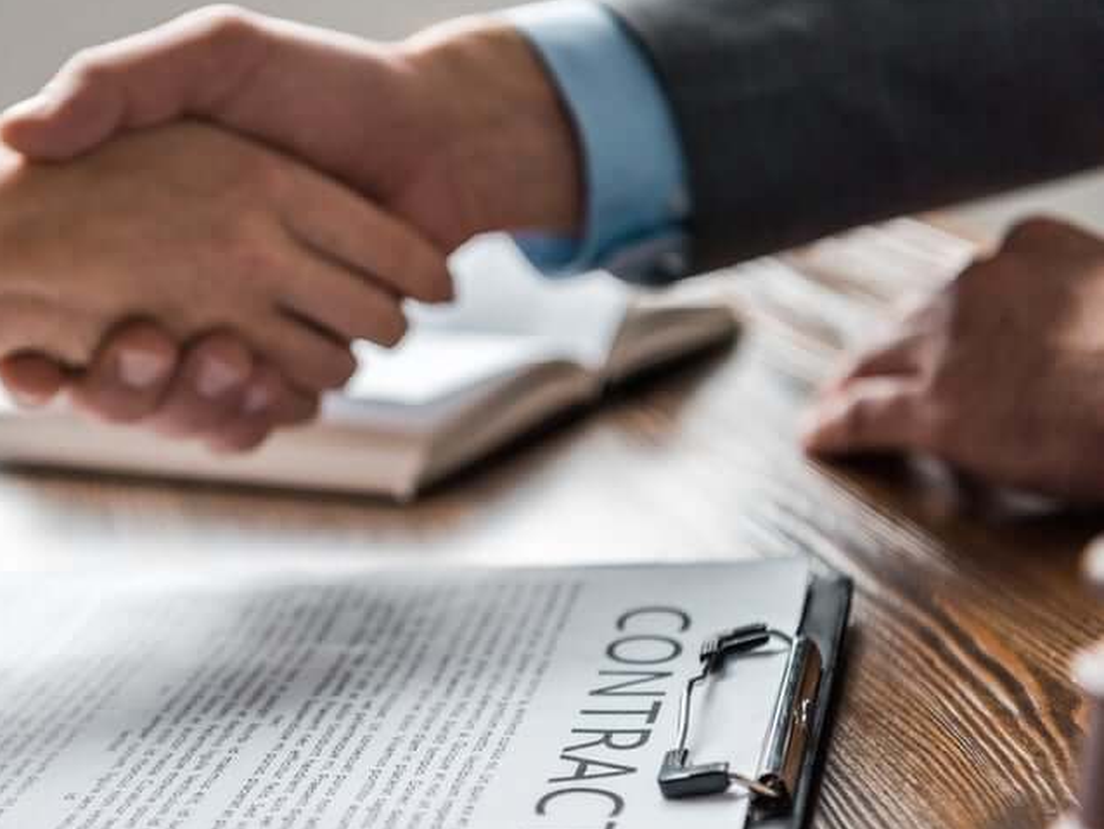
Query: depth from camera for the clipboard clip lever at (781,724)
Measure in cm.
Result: 72.3cm
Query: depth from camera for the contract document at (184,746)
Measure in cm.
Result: 76.7cm
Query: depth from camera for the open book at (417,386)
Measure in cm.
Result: 102.9cm
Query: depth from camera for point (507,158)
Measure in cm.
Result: 106.1cm
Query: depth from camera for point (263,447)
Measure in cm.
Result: 102.5cm
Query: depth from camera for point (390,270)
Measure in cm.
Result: 104.3cm
